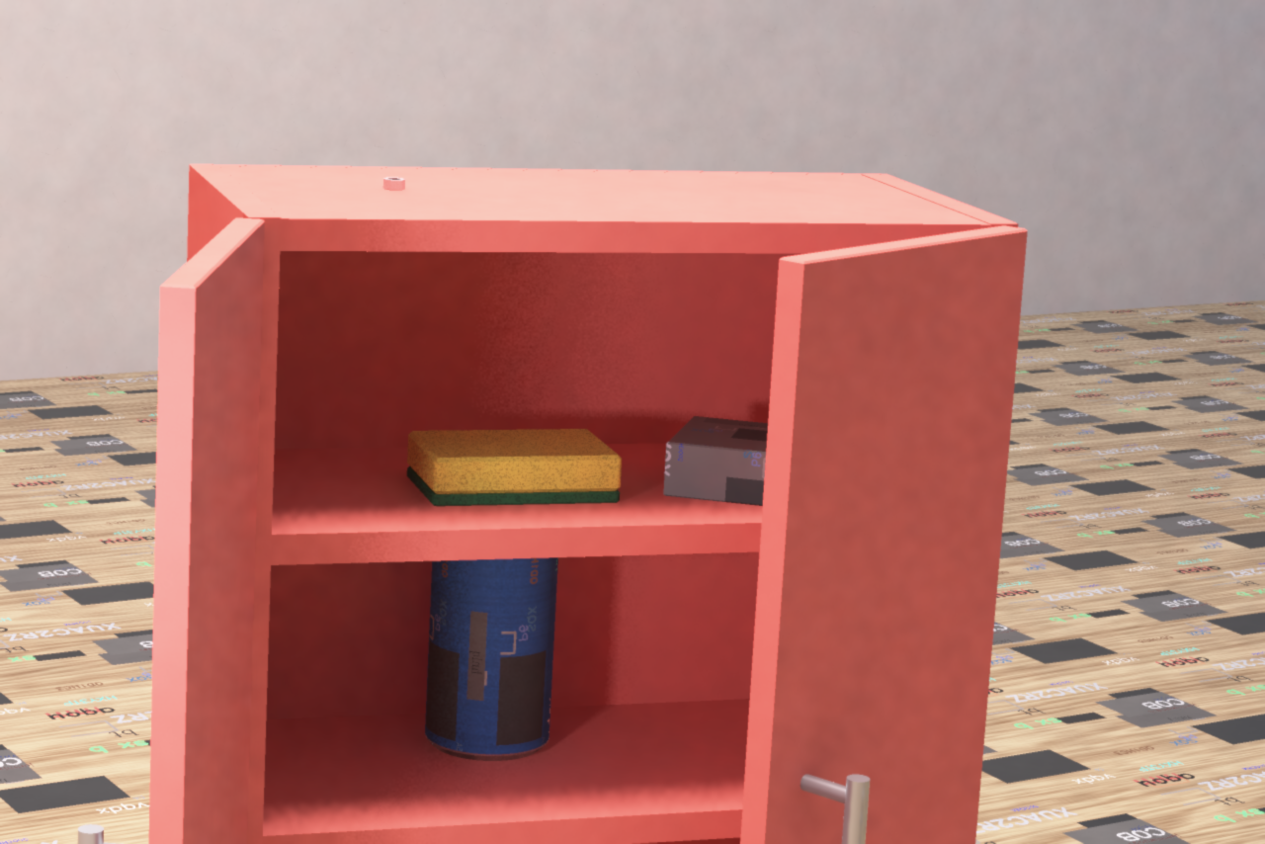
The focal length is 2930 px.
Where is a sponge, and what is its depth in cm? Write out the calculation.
Location: (513, 466)
Opposite edges: (407, 468), (621, 466)
Size in the image = √((621 - 407)² + (468 - 466)²) = 214 px
Real size ≈ 10.9 cm
Depth = focal length · real size / size in the image = 2930 · 10.9 / 214 = 149.2 cm
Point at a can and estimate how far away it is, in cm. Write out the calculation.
Location: (490, 656)
Opposite edges: (428, 655), (552, 660)
Size in the image = √((552 - 428)² + (660 - 655)²) = 124 px
Real size ≈ 6.5 cm
Depth = focal length · real size / size in the image = 2930 · 6.5 / 124 = 153.6 cm
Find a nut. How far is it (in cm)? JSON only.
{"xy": [394, 184], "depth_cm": 145.3}
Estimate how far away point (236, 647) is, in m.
1.33
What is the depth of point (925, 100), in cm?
458.5
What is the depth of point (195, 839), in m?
1.25
